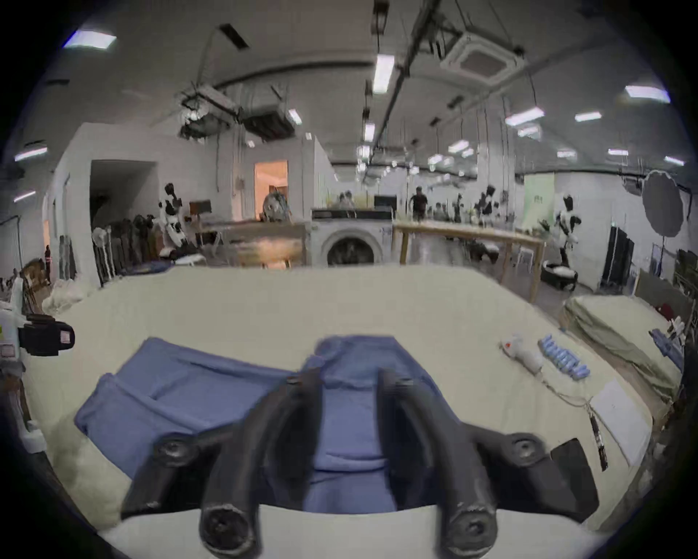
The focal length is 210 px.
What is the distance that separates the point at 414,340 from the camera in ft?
1.470

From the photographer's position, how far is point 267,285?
75.1cm

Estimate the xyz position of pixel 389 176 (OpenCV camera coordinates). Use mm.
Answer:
(1630, -4116, 7498)

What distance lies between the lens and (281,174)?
18.973 feet

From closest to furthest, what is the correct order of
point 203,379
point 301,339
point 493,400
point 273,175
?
point 493,400
point 203,379
point 301,339
point 273,175

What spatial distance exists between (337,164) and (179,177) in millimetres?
5796

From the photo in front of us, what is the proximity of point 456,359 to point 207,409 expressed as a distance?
481mm

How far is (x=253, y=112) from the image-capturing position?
3.720 m

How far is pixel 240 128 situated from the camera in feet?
15.591

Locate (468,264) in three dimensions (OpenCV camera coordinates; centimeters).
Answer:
(241.7, -30.7, 372.4)

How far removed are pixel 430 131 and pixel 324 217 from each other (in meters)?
8.448

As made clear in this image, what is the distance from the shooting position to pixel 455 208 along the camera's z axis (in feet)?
19.344

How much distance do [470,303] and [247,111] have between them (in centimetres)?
614.5

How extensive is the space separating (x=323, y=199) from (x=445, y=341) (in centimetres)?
748.4

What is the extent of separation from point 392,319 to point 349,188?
8.156m

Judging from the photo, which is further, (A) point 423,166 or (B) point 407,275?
(A) point 423,166

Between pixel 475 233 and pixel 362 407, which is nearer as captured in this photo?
pixel 362 407

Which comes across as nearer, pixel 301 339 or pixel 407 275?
pixel 301 339

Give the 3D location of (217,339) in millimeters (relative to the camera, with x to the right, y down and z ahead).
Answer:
(-315, 143, 420)

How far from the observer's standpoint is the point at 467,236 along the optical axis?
57.56 inches

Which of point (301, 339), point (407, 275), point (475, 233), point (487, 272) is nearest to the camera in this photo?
point (301, 339)

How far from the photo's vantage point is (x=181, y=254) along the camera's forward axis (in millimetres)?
2882

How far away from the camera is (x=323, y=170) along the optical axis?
696.2cm
